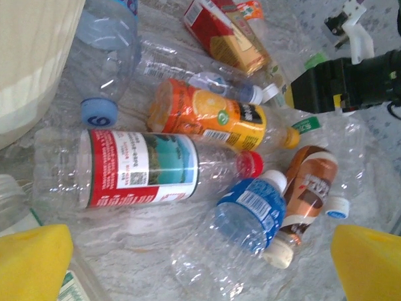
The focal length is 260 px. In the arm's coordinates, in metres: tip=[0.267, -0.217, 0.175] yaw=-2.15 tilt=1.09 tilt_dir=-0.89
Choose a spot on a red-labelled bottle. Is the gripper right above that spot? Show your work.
Red-labelled bottle: pixel (140, 168)
Going straight down, the gripper lands at: (102, 274)
Error right in the image ≈ 0.003 m
Error up in the image ≈ 0.069 m
Image right, in the arm's axes = (cos(yaw), sin(yaw)) = (cos(-2.15), sin(-2.15)) = (-0.547, -0.837)
Image up, in the arm's axes = (-sin(yaw), cos(yaw)) = (0.837, -0.547)
Move = error right * image right + error up * image up = 0.003 * (-0.547, -0.837) + 0.069 * (0.837, -0.547) = (0.056, -0.040) m
Target = tip + move = (0.267, -0.217) + (0.056, -0.040) = (0.323, -0.257) m
Distance to move = sqrt(0.056^2 + (-0.040)^2) = 0.069 m
Lined up (within 0.02 m)? 0.069 >= 0.02, so no
